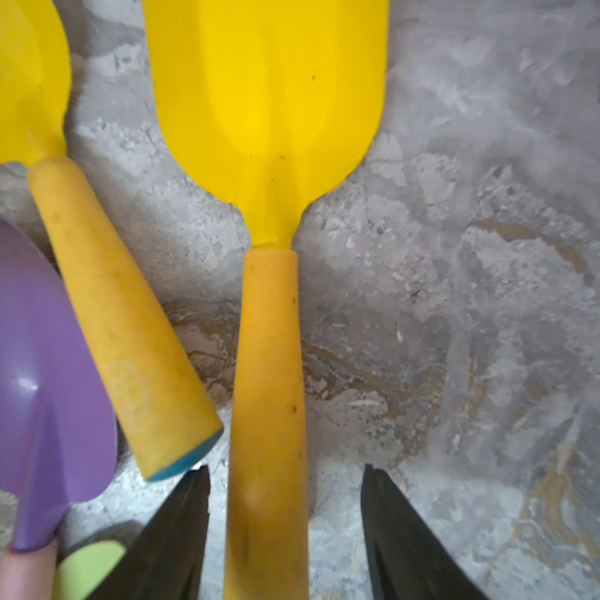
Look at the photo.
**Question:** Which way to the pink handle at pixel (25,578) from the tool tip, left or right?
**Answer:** left

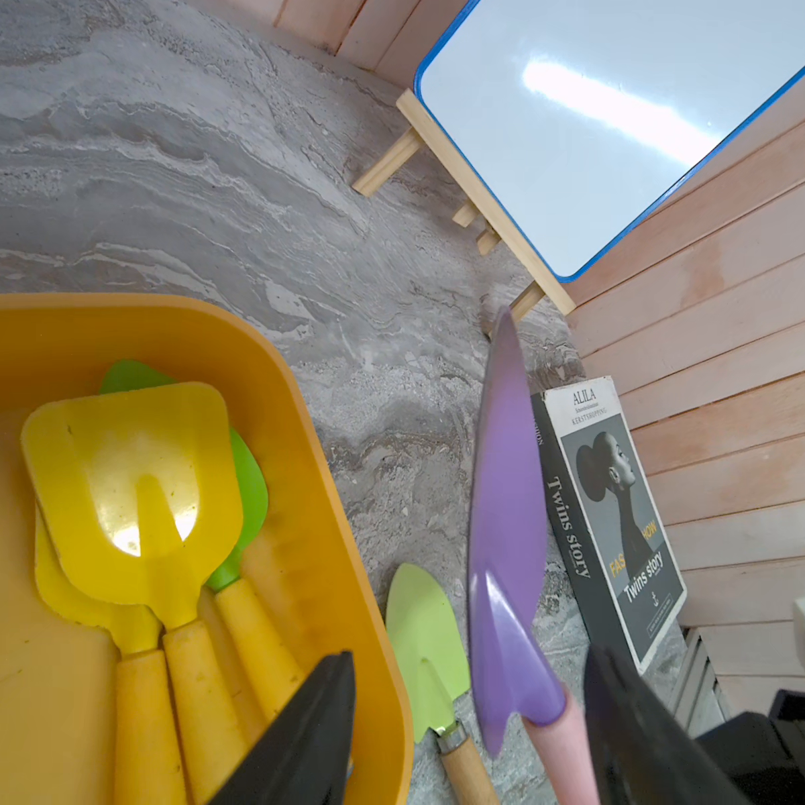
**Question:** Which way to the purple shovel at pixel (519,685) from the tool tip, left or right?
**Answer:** right

